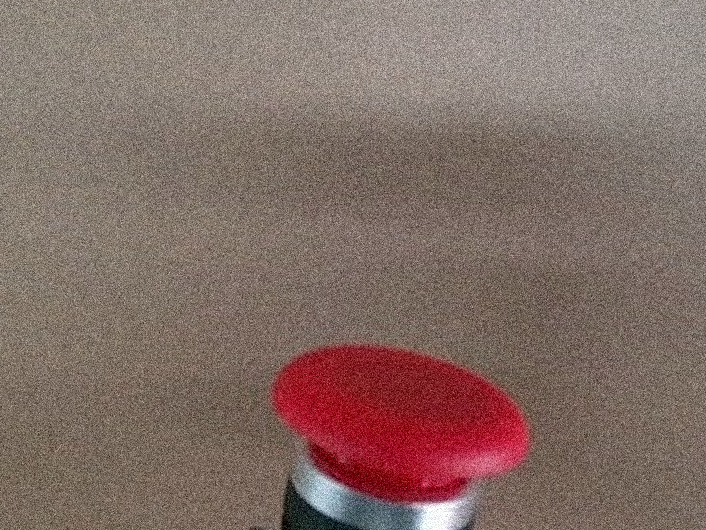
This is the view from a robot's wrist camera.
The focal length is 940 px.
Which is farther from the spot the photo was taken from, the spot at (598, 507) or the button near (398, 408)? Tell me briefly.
The spot at (598, 507) is the farther one.
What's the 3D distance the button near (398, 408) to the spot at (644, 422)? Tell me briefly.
~24.7 cm
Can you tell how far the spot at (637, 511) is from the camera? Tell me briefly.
Roughly 37.1 cm from the viewpoint.
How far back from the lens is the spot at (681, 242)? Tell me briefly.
Estimated at 34.6 cm.
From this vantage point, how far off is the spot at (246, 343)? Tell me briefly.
Approximately 38.2 cm.
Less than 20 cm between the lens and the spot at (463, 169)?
No.
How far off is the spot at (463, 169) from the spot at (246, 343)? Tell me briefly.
Somewhere around 11.2 cm.
